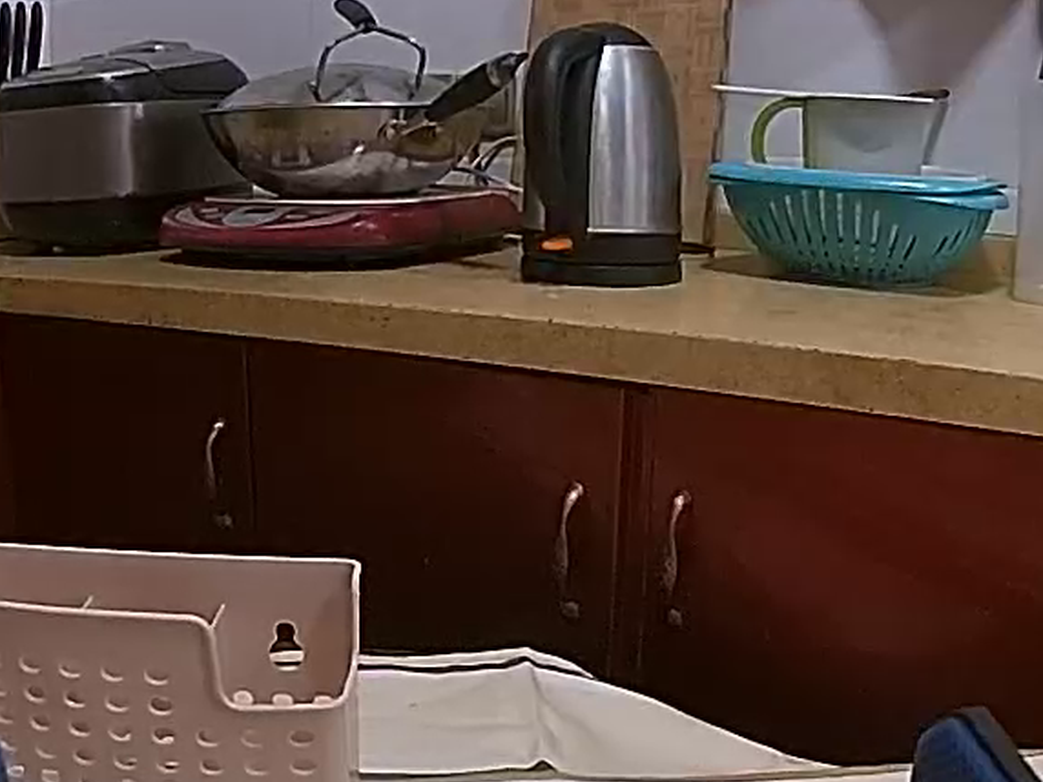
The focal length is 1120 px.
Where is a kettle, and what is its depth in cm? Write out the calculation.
Pixel: (597, 93)
Endpoints: (520, 154), (679, 154)
Span in the image = 679 - 520 = 159 px
Physical span ≈ 14.0 cm
Distance = focal length × physical span / span in the image = 1120 × 14.0 / 159 = 98.6 cm
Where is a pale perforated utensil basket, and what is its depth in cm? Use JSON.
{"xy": [172, 709], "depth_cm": 42.8}
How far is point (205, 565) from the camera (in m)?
0.476
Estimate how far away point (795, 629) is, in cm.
76.8
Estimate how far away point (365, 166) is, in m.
1.124
